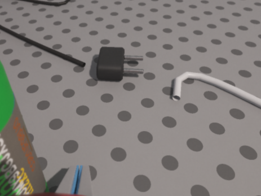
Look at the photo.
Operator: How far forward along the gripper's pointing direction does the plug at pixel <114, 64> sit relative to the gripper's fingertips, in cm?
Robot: Still 6.8 centimetres.
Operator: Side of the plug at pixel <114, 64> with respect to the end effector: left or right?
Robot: Right.
